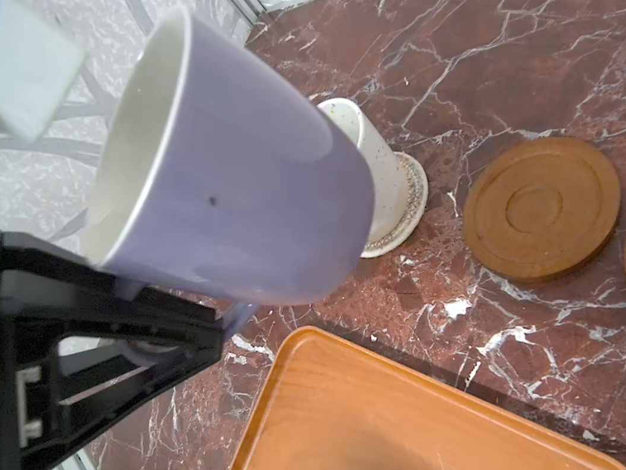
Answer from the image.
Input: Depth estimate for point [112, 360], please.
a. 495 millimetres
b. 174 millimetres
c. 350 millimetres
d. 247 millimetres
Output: b
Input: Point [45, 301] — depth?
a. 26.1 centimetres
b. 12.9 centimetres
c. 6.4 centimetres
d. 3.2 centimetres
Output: b
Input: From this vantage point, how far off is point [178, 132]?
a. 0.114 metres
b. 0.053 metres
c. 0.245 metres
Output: a
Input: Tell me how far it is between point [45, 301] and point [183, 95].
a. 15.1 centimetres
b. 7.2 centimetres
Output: b
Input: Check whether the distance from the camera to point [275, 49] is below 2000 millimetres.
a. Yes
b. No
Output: a
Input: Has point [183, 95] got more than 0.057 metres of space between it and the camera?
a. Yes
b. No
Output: a
